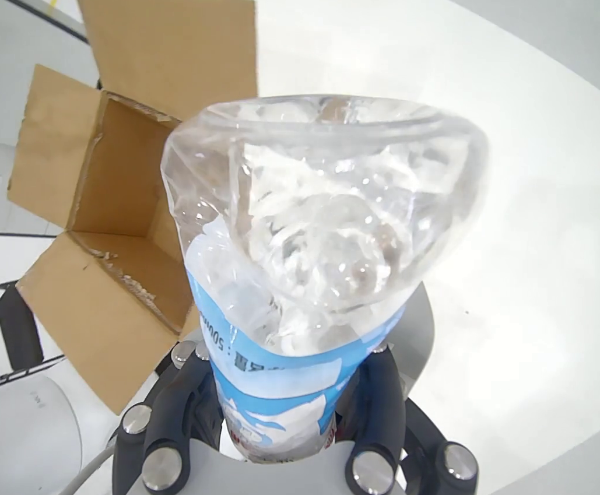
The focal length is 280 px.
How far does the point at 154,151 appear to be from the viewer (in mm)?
491

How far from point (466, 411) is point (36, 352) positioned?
1695 millimetres

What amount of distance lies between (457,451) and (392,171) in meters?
0.074

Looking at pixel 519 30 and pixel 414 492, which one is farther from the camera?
pixel 519 30

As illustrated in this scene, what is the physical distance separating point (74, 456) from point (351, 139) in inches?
24.86

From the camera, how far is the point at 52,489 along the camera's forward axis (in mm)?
364

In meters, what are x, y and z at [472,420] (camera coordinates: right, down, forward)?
(0.216, 0.219, 0.352)

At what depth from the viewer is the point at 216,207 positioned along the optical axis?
0.068 m

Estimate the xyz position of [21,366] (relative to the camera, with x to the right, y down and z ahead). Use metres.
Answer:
(-1.309, 0.563, 1.123)

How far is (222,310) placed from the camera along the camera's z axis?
0.215 feet

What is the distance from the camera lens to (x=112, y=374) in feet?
1.025

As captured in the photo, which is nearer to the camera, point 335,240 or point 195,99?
point 335,240

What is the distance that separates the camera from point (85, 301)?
357 millimetres

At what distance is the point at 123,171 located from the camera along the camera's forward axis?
1.518 ft

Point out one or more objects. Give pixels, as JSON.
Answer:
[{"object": "crumpled clear water bottle", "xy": [323, 214]}]

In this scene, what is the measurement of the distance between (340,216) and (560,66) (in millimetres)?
438

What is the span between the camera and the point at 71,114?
0.396 metres

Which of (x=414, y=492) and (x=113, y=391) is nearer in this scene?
(x=414, y=492)
